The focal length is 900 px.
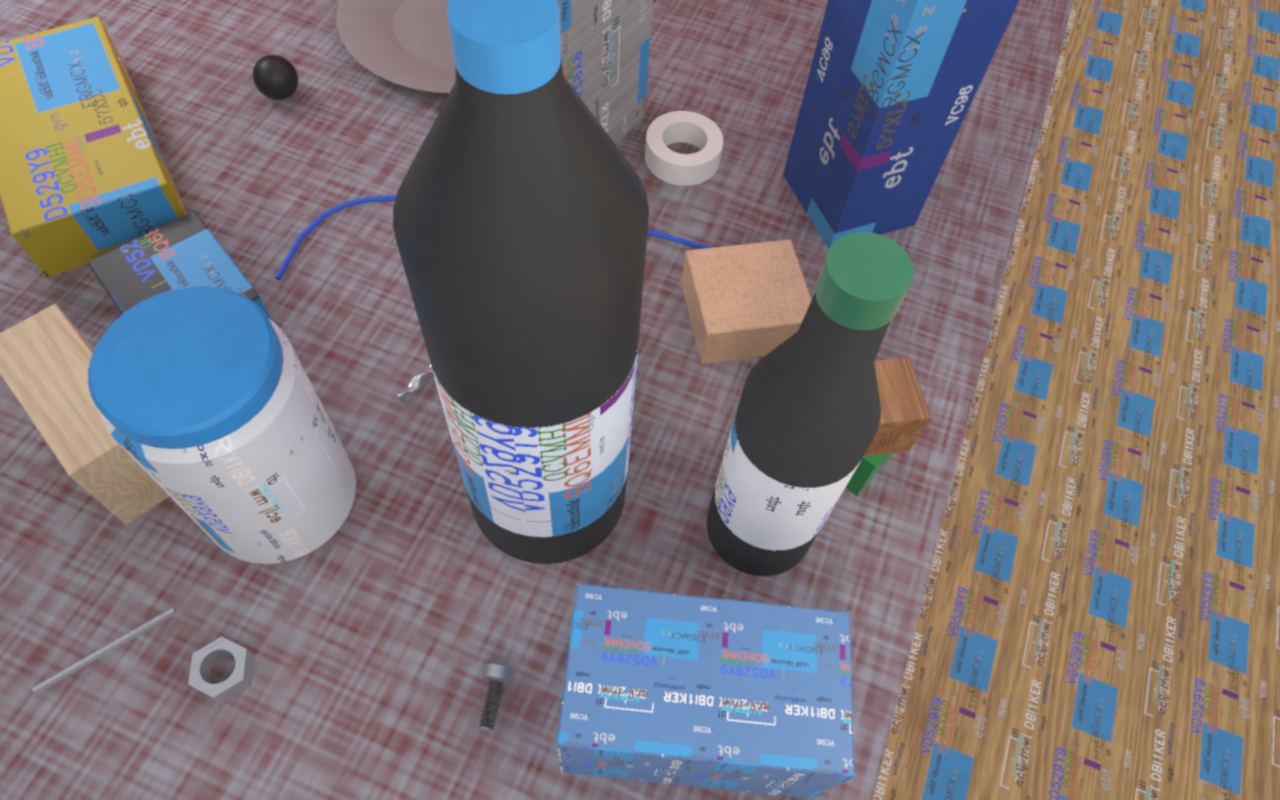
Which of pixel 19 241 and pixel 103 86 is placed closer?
pixel 19 241

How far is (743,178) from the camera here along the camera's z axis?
0.640 meters

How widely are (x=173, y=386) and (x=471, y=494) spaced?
14.6cm

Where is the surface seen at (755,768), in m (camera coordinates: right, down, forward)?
(0.048, 0.153, 0.373)

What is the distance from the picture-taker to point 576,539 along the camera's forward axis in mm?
467

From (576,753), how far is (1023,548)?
3.813 ft

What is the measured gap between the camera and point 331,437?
452mm

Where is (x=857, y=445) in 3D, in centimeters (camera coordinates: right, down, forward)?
(9.0, 1.9, 37.1)

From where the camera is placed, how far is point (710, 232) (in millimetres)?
613

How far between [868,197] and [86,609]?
506mm

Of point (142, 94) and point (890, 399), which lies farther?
point (142, 94)

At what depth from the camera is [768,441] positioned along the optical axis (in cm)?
37.3

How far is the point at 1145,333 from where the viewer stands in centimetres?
158.6

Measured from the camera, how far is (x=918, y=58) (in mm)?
481

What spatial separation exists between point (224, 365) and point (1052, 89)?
6.442ft

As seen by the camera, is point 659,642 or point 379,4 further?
point 379,4

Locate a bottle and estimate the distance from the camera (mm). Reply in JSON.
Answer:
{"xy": [527, 284], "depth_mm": 283}

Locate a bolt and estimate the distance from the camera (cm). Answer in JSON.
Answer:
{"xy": [494, 692], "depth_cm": 44.2}

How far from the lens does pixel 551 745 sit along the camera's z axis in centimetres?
44.1
